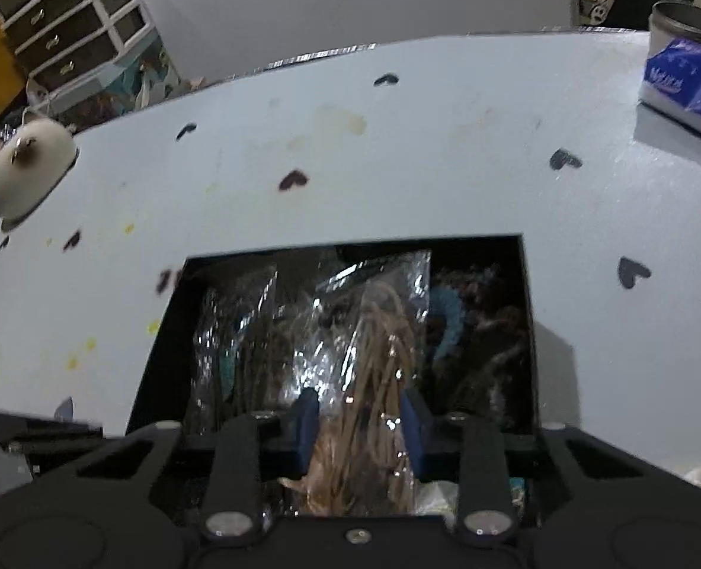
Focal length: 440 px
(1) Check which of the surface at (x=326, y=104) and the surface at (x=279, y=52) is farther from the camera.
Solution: The surface at (x=279, y=52)
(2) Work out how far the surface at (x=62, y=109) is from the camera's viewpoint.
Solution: About 946 mm
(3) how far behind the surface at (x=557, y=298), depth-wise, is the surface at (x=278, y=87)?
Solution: About 255 mm
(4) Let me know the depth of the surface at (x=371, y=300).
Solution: About 222 mm
